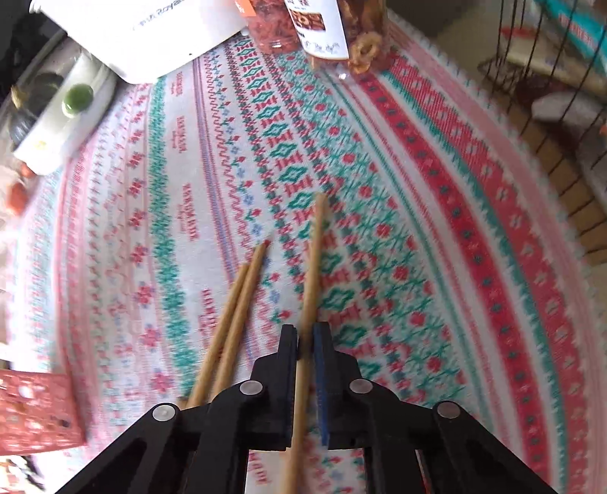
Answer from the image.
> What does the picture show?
A black gripper is positioned around one of several thin wooden sticks on a colorful patterned tablecloth, with containers and a wire basket around the edges.
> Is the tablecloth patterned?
Yes, it is.
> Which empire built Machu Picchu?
The Inca Empire
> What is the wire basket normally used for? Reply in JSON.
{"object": "wire basket", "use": "holding or storing items"}
> Estimate the camera's range to the bamboo chopstick at (315, 258). Roughly is fine.
~13 cm
> Let me know how far beyond the spot at pixel (472, 229) the spot at pixel (425, 94) sits along the viewing direction. Roughly is fine.
~3 cm
> What's the depth to the spot at pixel (290, 24)? Roughly is fine.
~15 cm
